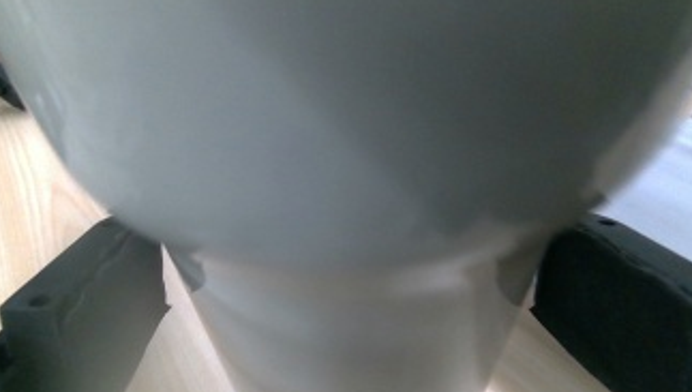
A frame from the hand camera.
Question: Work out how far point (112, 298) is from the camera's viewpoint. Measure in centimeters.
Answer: 7.2

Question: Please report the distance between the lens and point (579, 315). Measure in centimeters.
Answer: 8.5

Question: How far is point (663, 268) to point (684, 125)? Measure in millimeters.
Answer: 257

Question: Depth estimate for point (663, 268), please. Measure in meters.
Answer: 0.073

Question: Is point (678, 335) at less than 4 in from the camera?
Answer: yes

